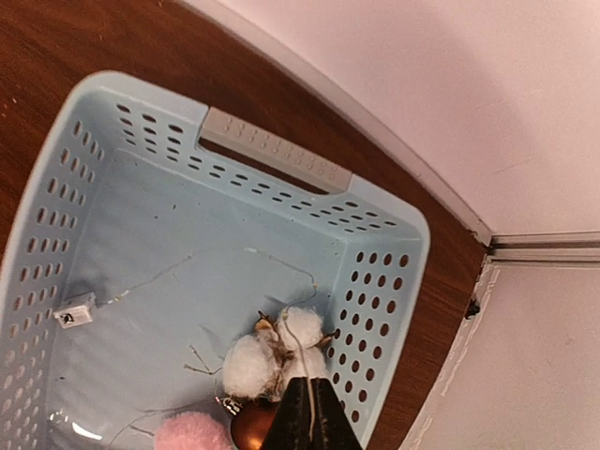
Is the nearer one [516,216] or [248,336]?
[248,336]

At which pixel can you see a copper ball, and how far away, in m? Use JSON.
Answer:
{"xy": [254, 426], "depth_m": 0.171}

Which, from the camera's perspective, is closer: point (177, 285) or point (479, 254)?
point (177, 285)

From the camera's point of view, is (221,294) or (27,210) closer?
(27,210)

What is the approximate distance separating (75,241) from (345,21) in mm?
244

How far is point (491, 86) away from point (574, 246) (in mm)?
219

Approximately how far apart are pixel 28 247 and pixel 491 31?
0.929 feet

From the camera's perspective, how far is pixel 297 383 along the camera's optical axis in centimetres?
8.6

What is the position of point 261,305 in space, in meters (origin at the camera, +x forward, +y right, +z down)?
(0.220, -0.031, 0.059)

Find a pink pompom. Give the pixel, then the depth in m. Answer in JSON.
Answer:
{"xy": [192, 433], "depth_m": 0.164}

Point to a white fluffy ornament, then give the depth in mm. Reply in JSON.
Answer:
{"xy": [248, 365], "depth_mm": 186}

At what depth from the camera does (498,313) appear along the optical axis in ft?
1.115

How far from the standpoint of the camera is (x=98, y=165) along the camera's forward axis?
0.549 ft

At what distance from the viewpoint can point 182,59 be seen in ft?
0.683

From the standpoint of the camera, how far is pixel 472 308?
1.193ft

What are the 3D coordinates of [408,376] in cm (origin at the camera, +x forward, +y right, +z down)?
(28.0, 10.3, 15.2)

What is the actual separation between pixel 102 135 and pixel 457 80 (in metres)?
0.244

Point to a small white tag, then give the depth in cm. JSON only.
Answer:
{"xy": [74, 311], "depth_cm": 15.4}

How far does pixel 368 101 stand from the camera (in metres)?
0.279

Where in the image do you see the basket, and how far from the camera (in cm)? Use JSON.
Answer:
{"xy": [271, 150], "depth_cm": 14.7}

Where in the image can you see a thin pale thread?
[306, 360]

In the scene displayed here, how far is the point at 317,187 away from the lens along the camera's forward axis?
0.605 ft

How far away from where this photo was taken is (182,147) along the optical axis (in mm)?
162
